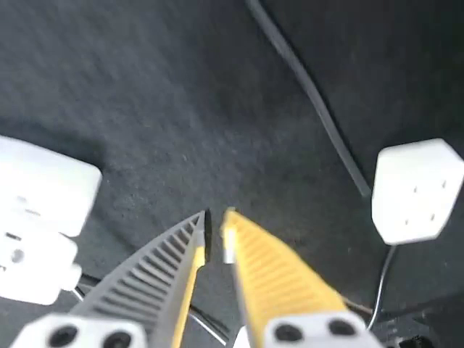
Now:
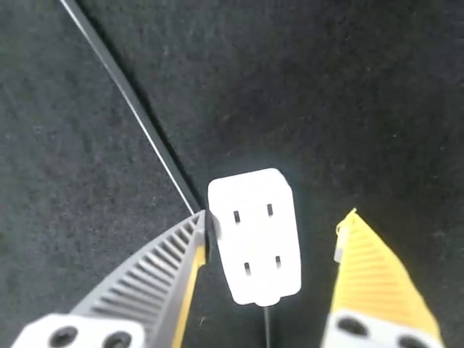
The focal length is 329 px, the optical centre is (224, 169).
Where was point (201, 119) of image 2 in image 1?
[368, 107]
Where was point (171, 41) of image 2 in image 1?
[349, 42]
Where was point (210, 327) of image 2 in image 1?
[353, 253]
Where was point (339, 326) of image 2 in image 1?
on the gripper
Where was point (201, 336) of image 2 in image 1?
[345, 258]
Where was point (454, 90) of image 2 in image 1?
out of view
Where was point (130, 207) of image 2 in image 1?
[297, 183]
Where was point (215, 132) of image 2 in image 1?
[379, 115]
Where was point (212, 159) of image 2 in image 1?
[373, 138]
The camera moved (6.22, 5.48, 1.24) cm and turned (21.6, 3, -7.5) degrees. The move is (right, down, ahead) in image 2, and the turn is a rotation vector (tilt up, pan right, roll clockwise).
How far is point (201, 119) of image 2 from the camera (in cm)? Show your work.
Match in image 1: (368, 107)
Lens distortion: small
Without the rotation = (368, 107) rotated by (-21.6, -3, 7.5) degrees = (348, 250)
Parallax in x = 348 - 201 = 147 px
Pixels from centre = 348 - 224 = 124 px
Depth = (focal length * move right - pixels from centre * move ahead) / parallax = (329 * 6.22 - 124 * 1.24) / 147 = (2046.38 - 153.76) / 147 = 1892.62 / 147 = 12.9 cm
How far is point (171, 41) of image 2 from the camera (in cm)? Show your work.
Match in image 1: (349, 42)
Lens distortion: small
Without the rotation = (349, 42) rotated by (-21.6, -3, 7.5) degrees = (329, 187)
Parallax in x = 329 - 171 = 158 px
Pixels from centre = 329 - 224 = 105 px
Depth = (focal length * move right - pixels from centre * move ahead) / parallax = (329 * 6.22 - 105 * 1.24) / 158 = (2046.38 - 130.2) / 158 = 1916.18 / 158 = 12.1 cm
